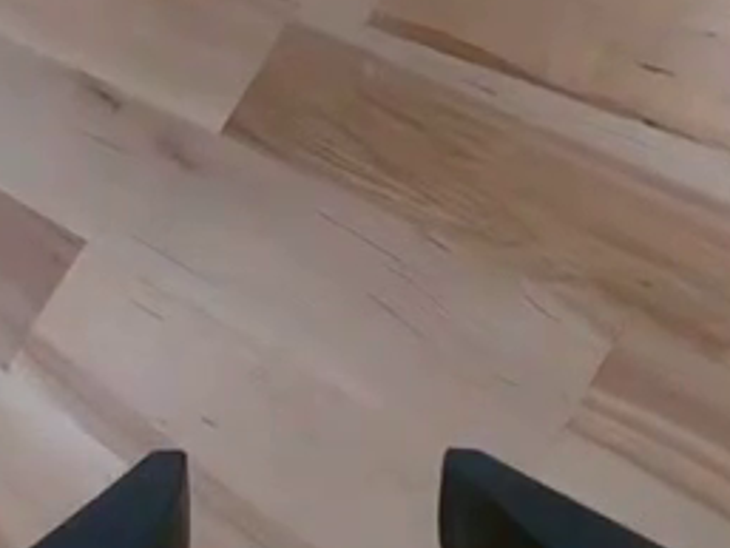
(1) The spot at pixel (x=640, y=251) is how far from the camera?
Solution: 21.7 centimetres
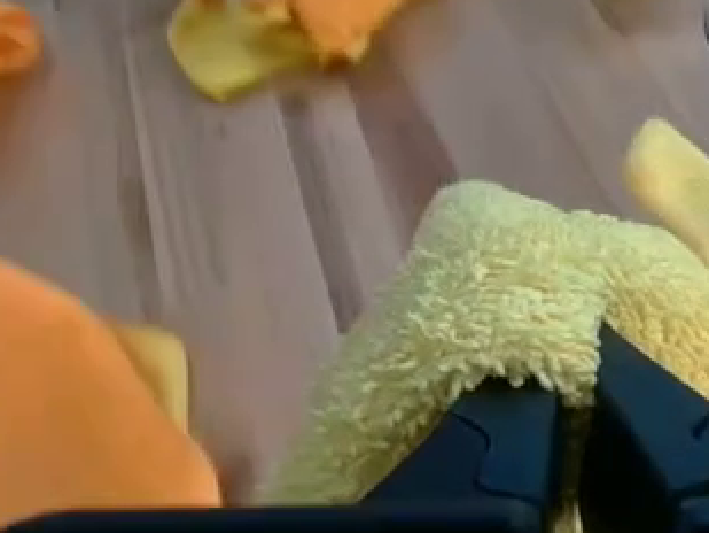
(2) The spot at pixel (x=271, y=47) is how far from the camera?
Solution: 48.0 centimetres
